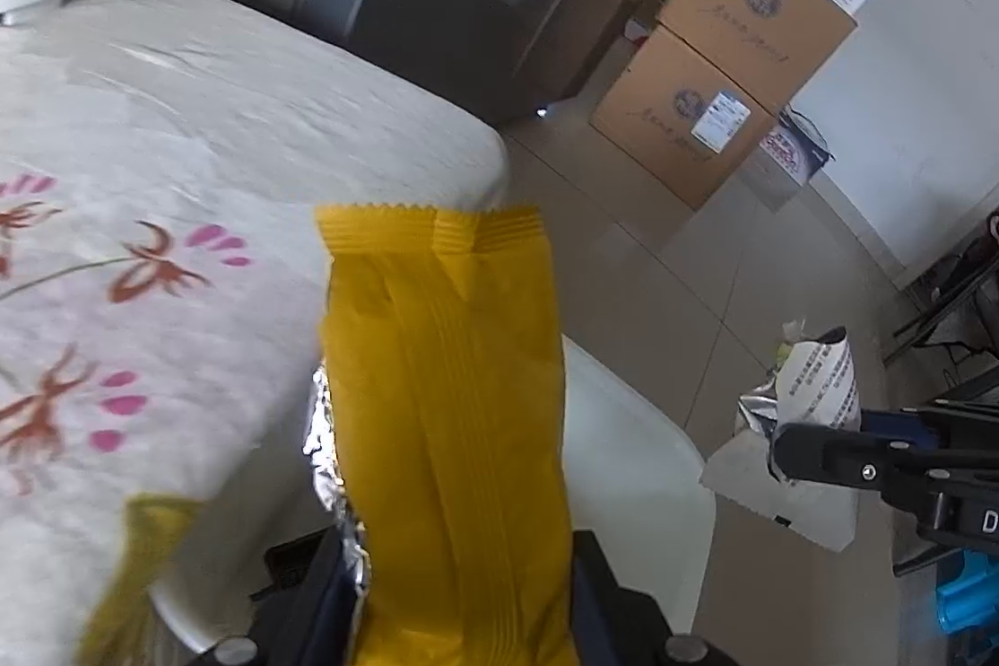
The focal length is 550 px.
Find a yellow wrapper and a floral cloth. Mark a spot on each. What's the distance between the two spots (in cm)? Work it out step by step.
Yellow wrapper: pixel (439, 327), depth: about 9.6 cm
Floral cloth: pixel (46, 302), depth: about 13.2 cm
Gap in the image plane: about 12.4 cm
Depth gap = 13.2 - 9.6 = 3.6 cm
Distance = sqrt(gap in the image plane^2 + depth gap^2) = sqrt(12.4^2 + 3.6^2) = 12.9 cm
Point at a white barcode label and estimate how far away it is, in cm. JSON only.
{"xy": [729, 112], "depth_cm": 92.6}
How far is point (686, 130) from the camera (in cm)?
100.1
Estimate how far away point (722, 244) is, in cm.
108.4
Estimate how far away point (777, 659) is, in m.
0.592
